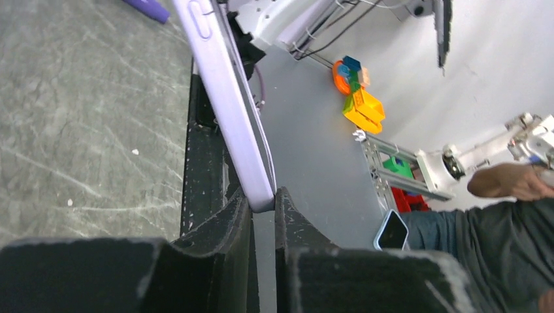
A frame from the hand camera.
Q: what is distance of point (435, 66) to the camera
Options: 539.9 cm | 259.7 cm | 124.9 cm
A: 124.9 cm
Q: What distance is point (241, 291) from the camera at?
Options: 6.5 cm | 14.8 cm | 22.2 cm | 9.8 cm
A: 9.8 cm
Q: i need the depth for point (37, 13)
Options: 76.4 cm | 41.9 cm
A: 41.9 cm
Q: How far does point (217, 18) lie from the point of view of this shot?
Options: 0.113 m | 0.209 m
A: 0.113 m
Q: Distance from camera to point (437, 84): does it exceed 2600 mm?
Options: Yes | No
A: No
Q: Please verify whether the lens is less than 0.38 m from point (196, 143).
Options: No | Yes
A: No
